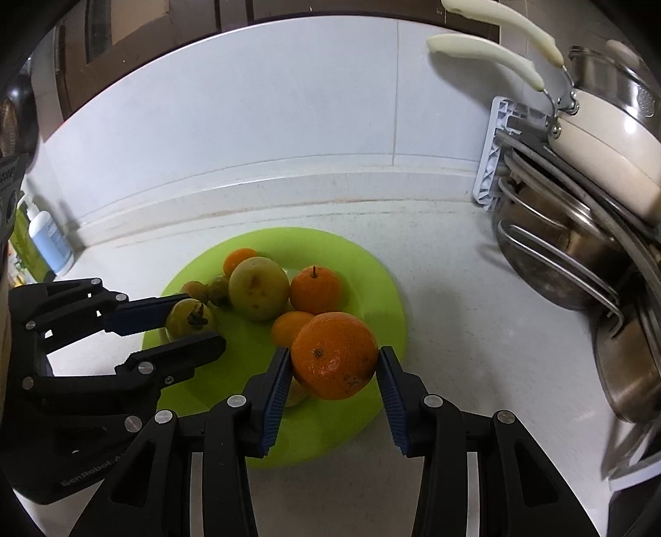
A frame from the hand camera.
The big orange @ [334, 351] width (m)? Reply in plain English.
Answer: I'd estimate 0.039 m.
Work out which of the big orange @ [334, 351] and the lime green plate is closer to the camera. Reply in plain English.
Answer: The big orange, I think.
